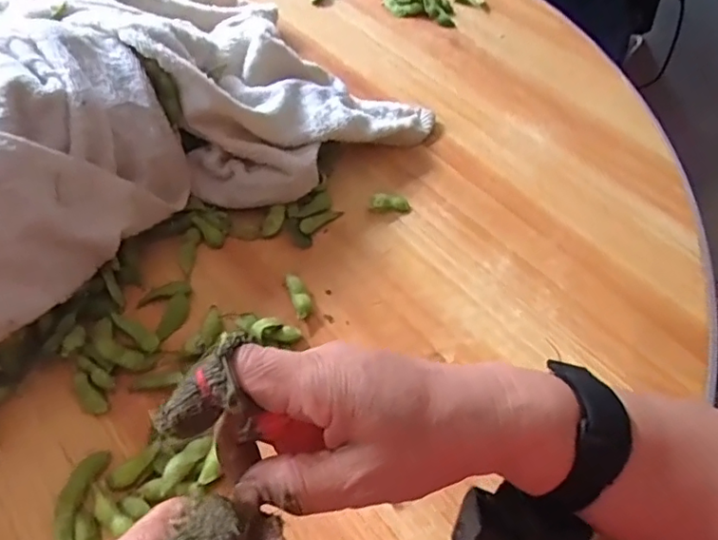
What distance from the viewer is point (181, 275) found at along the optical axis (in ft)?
1.35

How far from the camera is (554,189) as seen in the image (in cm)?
50.8

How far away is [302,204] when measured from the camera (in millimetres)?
459

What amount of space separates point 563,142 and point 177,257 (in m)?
0.38

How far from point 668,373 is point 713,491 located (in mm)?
142

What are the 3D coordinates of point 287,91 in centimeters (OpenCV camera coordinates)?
(-5.8, -14.4, 46.4)

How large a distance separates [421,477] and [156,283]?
252 mm

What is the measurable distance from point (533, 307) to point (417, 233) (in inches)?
4.19

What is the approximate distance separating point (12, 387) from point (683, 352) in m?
0.45

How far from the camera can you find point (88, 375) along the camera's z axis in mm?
351

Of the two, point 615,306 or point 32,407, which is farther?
point 615,306

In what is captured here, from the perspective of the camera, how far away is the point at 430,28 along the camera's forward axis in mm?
652

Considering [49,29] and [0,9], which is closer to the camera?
[49,29]

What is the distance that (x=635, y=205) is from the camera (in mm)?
498

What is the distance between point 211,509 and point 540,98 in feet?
1.70

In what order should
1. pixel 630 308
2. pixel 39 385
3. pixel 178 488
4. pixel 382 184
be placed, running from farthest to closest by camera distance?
pixel 382 184 → pixel 630 308 → pixel 39 385 → pixel 178 488

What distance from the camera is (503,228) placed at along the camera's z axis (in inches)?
18.60

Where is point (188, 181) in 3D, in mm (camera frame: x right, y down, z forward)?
(-128, -67, 432)

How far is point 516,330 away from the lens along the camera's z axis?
16.20 inches

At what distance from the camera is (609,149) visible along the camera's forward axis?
1.787 feet

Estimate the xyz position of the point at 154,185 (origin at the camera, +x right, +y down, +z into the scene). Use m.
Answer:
(-0.142, -0.058, 0.398)

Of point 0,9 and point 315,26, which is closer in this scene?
point 0,9

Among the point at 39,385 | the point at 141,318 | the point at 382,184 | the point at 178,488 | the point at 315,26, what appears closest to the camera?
the point at 178,488
